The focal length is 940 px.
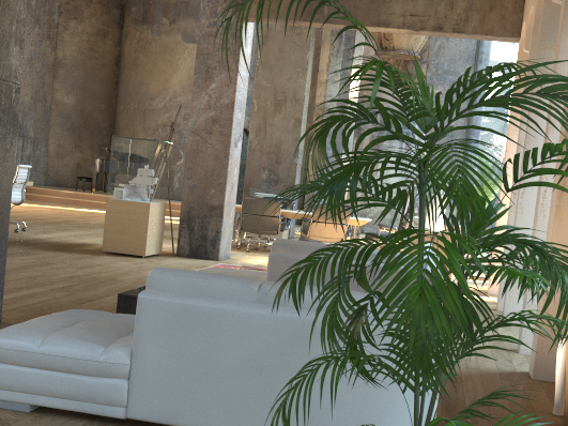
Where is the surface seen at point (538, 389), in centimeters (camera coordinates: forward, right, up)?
(616, 167, -116)

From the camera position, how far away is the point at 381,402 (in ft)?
13.0

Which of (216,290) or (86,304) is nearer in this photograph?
(216,290)

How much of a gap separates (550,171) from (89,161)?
2645cm

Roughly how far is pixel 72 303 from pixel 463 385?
3.37 metres

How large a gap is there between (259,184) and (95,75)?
10407 millimetres

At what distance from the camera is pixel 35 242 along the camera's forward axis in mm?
12816

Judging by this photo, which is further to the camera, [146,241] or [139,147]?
[139,147]

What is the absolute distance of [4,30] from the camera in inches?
240

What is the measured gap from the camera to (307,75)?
19789 mm

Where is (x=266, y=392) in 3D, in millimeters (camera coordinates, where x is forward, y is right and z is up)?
(4046, -75, -779)

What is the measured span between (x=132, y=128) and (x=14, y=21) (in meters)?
21.5

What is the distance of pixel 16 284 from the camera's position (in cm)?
847

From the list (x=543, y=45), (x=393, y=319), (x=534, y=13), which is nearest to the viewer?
(x=393, y=319)

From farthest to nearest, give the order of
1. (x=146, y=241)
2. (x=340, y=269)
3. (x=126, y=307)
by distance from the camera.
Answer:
(x=146, y=241) → (x=126, y=307) → (x=340, y=269)

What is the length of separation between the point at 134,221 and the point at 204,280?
813 cm

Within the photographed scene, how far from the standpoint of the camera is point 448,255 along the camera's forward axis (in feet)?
8.68

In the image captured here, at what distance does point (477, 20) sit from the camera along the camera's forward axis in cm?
1235

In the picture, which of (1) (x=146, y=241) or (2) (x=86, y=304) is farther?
(1) (x=146, y=241)

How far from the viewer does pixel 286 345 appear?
4034mm

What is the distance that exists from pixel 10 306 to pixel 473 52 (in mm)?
13449

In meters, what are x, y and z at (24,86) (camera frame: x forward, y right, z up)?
(25.78, -7.11, 3.45)

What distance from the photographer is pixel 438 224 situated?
28.8 m
